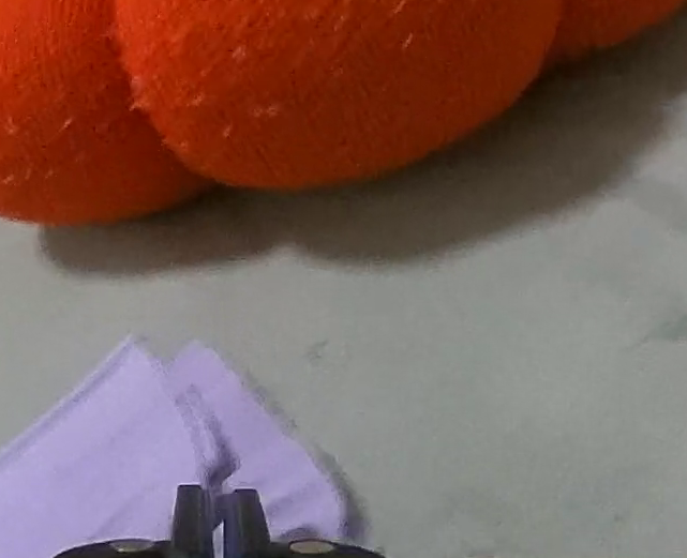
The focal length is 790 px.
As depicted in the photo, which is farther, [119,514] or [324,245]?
[324,245]

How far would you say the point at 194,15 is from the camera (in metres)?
0.196

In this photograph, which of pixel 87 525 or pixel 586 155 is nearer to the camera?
pixel 87 525

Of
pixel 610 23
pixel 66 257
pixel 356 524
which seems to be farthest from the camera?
pixel 66 257

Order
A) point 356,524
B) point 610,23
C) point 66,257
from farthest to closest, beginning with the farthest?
point 66,257 → point 610,23 → point 356,524

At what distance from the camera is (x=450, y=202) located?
24.6 centimetres

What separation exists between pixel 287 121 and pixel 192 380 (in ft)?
0.255

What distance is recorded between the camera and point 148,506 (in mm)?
192

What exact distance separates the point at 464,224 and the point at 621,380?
0.075m

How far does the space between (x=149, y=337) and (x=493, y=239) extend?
110mm

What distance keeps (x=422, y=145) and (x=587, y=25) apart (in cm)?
6.3

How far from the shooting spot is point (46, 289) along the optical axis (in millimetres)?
285

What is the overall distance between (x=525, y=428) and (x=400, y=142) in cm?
8.8

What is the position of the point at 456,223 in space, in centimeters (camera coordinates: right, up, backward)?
(3.4, 1.7, -24.0)

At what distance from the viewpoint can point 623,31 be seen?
235 mm

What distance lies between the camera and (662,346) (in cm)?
18.5

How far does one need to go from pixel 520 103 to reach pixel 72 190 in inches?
6.06

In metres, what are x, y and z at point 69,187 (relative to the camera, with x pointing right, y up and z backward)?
(-0.088, 0.030, -0.247)

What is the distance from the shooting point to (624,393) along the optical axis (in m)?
0.180

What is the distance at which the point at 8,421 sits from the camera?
0.239m

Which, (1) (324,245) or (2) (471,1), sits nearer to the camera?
(2) (471,1)

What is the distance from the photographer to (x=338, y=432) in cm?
19.8

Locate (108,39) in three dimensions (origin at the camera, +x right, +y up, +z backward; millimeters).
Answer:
(-65, 69, -214)
